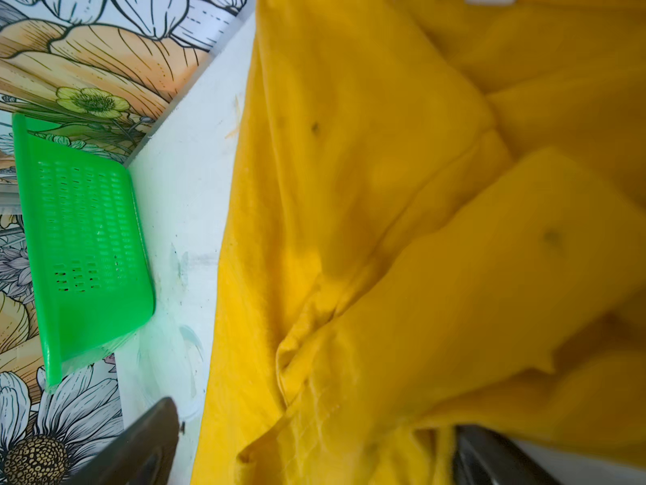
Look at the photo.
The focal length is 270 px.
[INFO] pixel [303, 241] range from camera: 12.8 cm
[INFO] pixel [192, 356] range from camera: 24.7 cm
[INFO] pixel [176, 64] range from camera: 23.6 cm
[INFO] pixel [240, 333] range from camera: 16.6 cm
